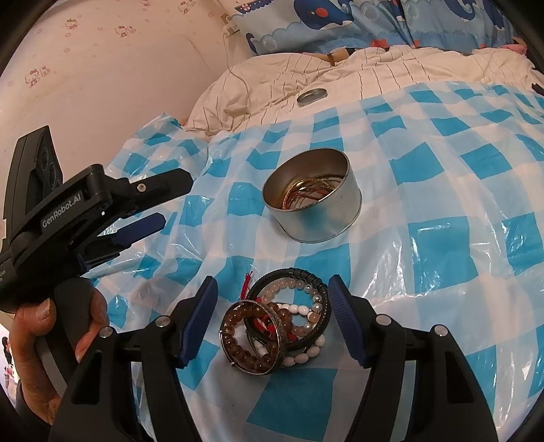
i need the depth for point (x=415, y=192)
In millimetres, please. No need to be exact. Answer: It's about 158 mm away.
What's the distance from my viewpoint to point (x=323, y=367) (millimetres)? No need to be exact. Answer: The camera is 118 mm from point (x=323, y=367).
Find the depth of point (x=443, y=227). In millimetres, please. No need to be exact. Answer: About 123 mm.
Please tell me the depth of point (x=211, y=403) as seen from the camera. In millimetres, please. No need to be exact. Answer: Approximately 117 mm.
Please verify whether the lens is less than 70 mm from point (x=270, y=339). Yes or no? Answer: no
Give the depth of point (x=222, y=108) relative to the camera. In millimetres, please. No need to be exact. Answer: Point (x=222, y=108) sits about 650 mm away.
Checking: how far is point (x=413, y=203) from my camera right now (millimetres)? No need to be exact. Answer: Roughly 152 mm from the viewpoint.
